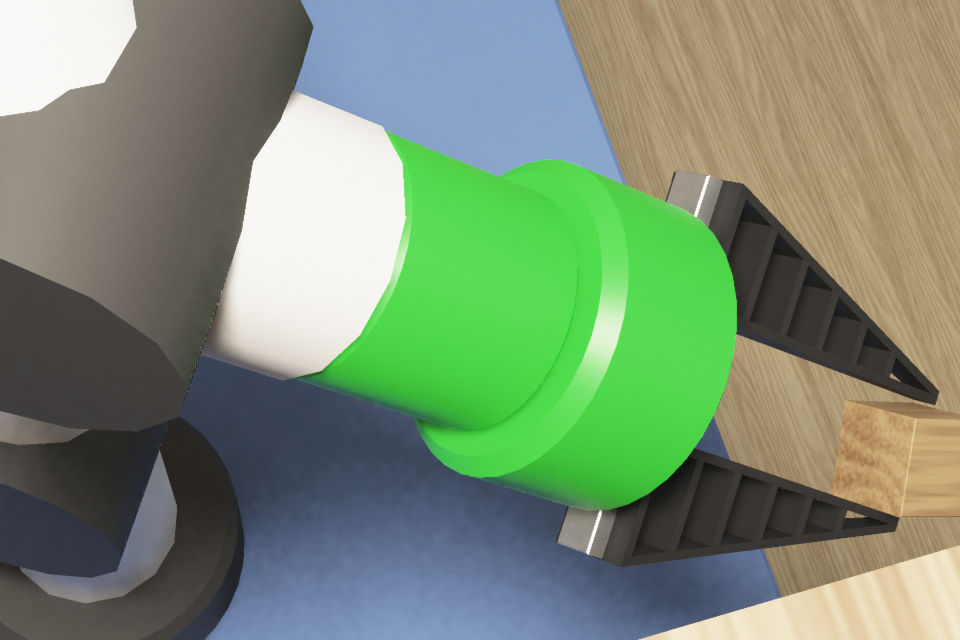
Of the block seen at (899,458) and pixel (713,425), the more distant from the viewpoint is pixel (713,425).
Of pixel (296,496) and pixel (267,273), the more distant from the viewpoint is pixel (296,496).
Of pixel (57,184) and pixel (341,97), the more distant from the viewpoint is pixel (341,97).
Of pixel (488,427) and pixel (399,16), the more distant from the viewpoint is pixel (399,16).
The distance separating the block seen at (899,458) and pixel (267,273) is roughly 235mm.
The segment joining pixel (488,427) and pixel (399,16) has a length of 525mm.
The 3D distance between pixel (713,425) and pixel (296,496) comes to 173mm.
